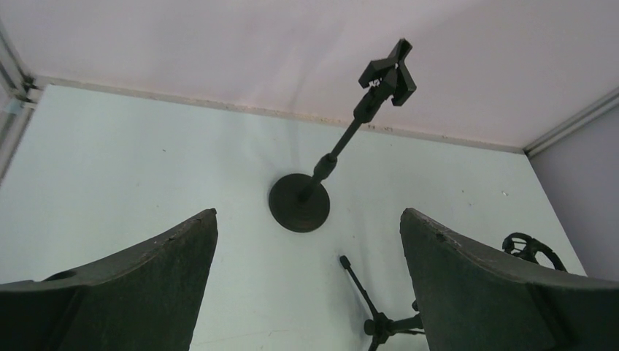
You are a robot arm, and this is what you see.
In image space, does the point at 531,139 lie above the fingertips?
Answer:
Yes
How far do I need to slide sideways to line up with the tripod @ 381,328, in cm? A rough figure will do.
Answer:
Right by 10 cm
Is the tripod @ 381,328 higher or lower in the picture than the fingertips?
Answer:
Lower
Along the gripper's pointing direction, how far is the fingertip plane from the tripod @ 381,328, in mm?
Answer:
Around 42 mm
